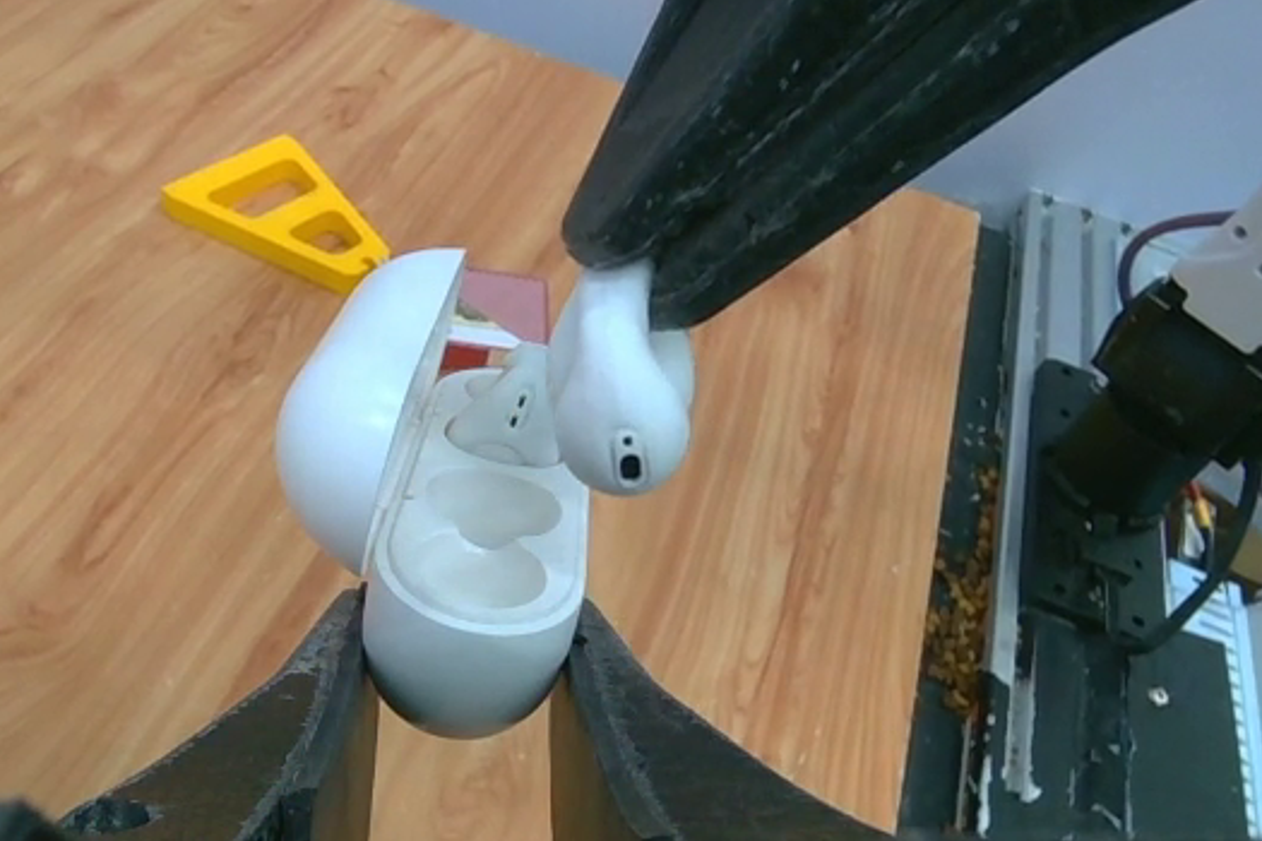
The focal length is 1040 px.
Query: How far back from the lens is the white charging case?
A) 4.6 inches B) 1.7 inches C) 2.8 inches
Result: A
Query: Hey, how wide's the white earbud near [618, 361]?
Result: 0.5 inches.
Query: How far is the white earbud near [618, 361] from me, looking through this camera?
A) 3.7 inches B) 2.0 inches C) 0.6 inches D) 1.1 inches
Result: A
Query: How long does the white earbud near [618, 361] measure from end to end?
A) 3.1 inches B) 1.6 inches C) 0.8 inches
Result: C
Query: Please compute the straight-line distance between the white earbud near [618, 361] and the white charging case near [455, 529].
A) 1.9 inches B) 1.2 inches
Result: B
